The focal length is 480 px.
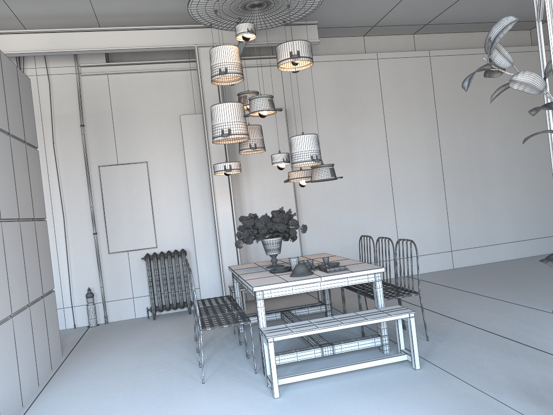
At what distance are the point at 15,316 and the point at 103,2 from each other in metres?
4.13

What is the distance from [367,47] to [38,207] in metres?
6.18

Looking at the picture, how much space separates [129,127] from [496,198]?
6453 millimetres

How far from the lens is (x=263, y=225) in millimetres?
4968

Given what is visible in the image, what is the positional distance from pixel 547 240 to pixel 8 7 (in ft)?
30.9

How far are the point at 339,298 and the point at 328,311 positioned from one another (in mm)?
1128

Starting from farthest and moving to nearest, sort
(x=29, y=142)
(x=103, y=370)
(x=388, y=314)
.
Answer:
1. (x=29, y=142)
2. (x=103, y=370)
3. (x=388, y=314)

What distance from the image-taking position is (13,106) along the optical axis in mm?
4809

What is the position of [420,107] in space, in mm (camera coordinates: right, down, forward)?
(2526, -1752, 8376)

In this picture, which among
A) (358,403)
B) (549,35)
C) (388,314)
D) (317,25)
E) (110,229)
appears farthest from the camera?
(317,25)

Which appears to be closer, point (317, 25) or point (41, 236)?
point (41, 236)

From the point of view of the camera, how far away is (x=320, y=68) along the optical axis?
799cm

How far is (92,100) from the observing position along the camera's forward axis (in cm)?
721

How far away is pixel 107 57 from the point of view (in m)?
7.60

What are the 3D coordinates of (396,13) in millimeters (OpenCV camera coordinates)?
(1939, -3133, 7729)

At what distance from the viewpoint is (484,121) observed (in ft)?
28.3

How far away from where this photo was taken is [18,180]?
185 inches

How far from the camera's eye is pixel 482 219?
28.2 feet

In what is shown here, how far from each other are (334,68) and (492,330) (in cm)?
500

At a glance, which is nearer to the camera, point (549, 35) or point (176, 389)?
point (549, 35)

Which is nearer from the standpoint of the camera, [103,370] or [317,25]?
[103,370]

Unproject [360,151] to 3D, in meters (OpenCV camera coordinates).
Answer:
(1.42, -0.95, 8.12)

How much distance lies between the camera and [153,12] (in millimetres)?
6670
